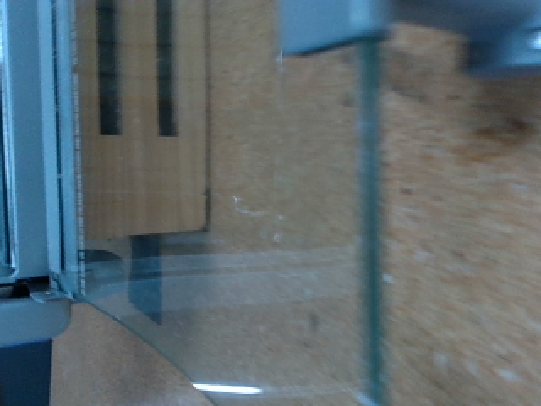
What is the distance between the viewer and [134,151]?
22.4 centimetres

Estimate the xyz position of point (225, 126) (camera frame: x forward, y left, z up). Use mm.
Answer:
(229, 24, 34)

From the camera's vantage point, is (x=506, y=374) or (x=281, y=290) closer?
(x=506, y=374)

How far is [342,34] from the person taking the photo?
7.0 centimetres

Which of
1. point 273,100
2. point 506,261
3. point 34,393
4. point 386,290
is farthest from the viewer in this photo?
point 34,393

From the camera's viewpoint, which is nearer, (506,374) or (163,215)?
(506,374)

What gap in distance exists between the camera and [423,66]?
13.4 cm

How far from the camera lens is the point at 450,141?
0.128 metres

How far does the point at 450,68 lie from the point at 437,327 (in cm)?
6.6

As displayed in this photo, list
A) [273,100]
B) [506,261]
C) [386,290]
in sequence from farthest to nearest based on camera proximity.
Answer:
[273,100] → [386,290] → [506,261]

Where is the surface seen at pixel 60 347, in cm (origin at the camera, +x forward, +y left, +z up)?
(63.1, 26.6, -17.6)

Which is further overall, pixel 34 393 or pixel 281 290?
pixel 34 393

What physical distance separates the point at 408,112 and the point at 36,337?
0.165 m

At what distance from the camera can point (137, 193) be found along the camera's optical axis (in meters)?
0.227

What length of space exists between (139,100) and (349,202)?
0.111 meters

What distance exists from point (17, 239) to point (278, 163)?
107 millimetres

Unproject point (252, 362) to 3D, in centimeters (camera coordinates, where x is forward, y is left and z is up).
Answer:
(22.0, 1.1, -6.8)

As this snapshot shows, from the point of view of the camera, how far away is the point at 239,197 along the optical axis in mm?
222

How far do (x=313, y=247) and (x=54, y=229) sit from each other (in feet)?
0.338

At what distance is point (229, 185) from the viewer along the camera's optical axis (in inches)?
9.03

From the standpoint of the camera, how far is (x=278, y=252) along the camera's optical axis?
0.649 feet

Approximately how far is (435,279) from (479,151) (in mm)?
35

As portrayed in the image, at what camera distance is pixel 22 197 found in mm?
205
